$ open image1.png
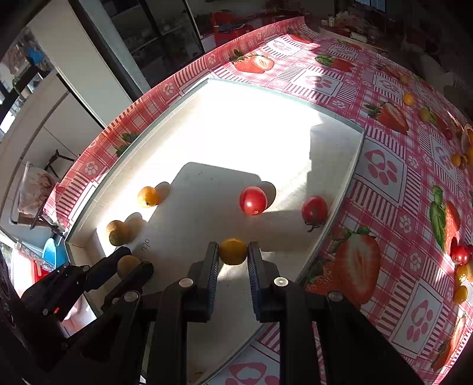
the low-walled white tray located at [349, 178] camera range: 116 millimetres
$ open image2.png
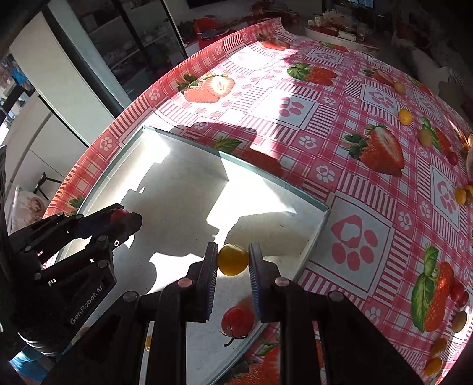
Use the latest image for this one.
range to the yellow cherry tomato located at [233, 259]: 109 millimetres
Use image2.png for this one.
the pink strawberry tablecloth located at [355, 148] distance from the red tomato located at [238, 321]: 192 millimetres
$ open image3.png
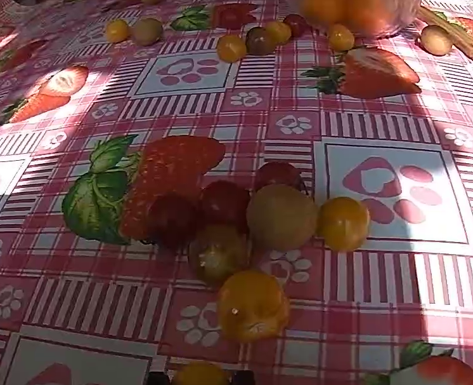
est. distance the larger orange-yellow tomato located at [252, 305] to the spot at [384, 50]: 248 millimetres
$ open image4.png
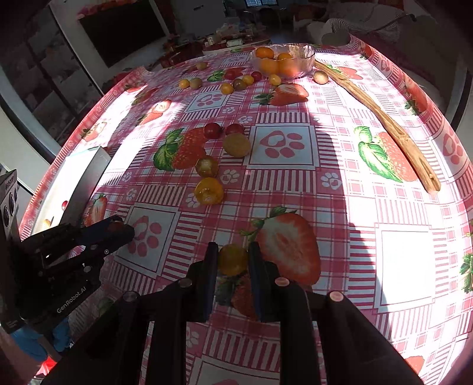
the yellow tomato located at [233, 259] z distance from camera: 110 millimetres
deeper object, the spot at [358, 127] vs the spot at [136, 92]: the spot at [136, 92]
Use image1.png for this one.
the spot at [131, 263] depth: 135 millimetres
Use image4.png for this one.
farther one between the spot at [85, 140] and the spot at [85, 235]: the spot at [85, 140]
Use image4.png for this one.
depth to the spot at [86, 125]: 374 millimetres
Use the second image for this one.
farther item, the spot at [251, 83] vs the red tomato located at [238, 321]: the spot at [251, 83]
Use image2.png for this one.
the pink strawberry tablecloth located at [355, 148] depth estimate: 154 millimetres
